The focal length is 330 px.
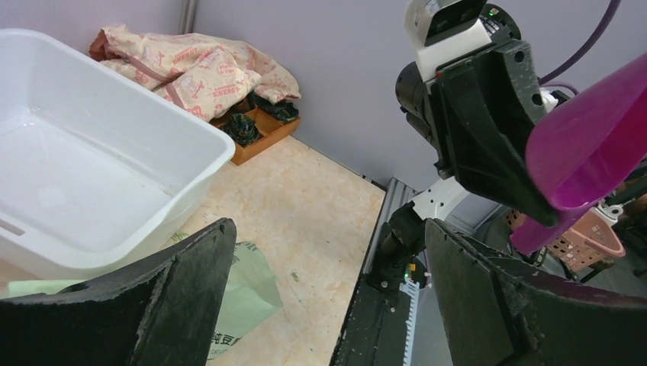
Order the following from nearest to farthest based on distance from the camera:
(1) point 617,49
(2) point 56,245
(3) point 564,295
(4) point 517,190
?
(3) point 564,295, (4) point 517,190, (2) point 56,245, (1) point 617,49

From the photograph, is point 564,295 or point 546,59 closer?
point 564,295

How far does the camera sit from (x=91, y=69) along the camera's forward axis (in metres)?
0.563

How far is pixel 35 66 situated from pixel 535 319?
0.787 m

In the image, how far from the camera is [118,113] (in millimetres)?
591

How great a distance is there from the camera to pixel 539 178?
7.05 inches

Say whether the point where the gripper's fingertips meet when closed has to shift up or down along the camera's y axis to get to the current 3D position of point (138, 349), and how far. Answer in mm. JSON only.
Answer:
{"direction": "down", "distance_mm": 19}

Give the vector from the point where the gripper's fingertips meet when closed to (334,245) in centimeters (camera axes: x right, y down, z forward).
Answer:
(1.2, 11.3, 55.2)

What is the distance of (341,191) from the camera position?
2.783 feet

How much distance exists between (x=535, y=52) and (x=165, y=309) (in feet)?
2.830

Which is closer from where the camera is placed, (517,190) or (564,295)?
(564,295)

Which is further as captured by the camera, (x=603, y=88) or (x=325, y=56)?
(x=325, y=56)

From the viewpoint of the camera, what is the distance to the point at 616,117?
13.1cm

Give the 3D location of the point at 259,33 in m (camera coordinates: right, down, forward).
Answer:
(-0.189, -0.407, 0.895)

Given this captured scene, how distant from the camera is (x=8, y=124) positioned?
1.873 ft

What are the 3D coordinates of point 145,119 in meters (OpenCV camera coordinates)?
(-0.328, -0.114, 0.585)

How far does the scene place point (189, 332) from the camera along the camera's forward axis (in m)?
0.101

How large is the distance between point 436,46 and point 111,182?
1.922 ft

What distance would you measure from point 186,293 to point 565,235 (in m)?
1.007

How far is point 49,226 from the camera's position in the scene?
48.3cm

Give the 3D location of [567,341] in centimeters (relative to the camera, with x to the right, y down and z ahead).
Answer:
(4.4, 2.9, 6.0)

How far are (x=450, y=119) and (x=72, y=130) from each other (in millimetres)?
689

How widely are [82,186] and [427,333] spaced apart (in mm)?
675

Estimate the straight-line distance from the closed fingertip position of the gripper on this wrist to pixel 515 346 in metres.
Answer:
0.087

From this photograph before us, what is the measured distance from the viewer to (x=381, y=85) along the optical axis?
86.5 centimetres

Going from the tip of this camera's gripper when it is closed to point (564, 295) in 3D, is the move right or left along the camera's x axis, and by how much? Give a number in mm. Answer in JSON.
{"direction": "right", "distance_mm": 47}

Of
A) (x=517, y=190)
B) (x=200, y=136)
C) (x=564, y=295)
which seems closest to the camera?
(x=564, y=295)
